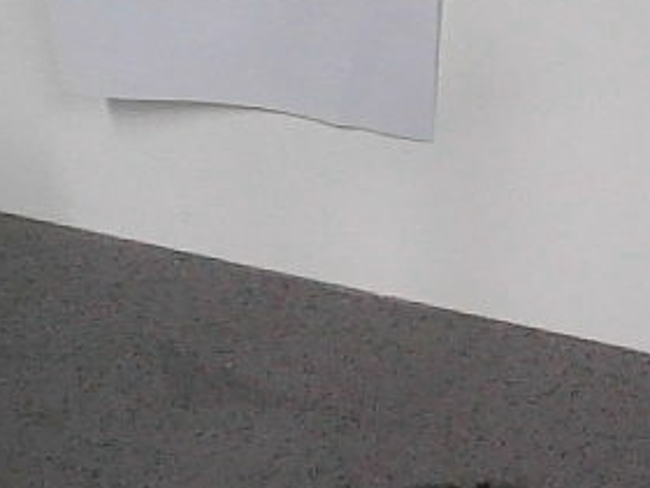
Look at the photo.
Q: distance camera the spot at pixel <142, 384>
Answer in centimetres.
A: 64.2 cm.
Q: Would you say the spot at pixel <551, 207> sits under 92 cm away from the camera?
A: Yes.
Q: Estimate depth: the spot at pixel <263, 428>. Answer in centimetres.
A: 60.7 cm.
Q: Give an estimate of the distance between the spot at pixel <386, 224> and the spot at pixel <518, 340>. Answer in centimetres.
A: 10.1 cm.
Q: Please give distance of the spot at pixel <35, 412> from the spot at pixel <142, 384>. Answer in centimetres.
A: 5.5 cm.
